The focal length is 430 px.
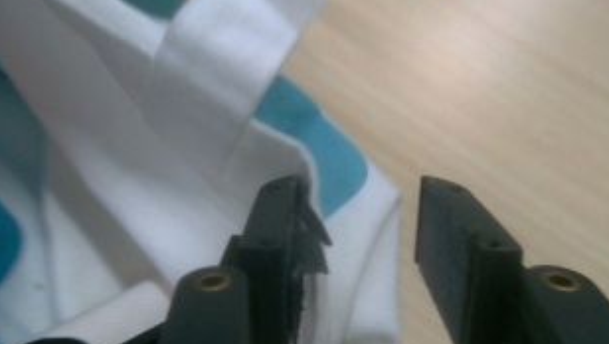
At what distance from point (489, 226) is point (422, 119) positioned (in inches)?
6.32

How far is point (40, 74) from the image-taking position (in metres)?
0.161

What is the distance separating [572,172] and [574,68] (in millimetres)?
84

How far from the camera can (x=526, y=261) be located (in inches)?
7.73

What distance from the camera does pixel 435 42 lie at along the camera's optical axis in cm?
26.3

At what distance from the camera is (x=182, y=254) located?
15.8cm

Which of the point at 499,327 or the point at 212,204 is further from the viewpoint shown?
the point at 212,204

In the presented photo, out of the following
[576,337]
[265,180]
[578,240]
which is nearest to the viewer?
[576,337]

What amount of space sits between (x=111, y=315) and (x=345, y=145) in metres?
0.119

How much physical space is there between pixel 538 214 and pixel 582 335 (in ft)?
0.574

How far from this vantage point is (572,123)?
244 mm

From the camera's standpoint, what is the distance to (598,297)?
0.204 feet

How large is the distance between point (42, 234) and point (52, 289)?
25 millimetres

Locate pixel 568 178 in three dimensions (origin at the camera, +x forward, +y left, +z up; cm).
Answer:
(22.4, -14.1, -0.4)

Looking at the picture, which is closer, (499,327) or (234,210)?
(499,327)

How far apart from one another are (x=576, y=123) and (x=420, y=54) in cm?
10.0

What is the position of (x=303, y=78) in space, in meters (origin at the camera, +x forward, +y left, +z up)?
(0.234, 0.000, 0.051)

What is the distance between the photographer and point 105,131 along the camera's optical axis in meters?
0.160

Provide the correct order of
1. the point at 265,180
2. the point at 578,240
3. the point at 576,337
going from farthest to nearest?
the point at 578,240 > the point at 265,180 > the point at 576,337

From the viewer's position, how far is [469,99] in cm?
24.3

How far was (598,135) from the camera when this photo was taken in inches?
9.55

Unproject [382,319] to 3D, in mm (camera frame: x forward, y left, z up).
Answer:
(168, -31, -59)

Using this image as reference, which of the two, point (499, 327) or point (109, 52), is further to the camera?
point (109, 52)
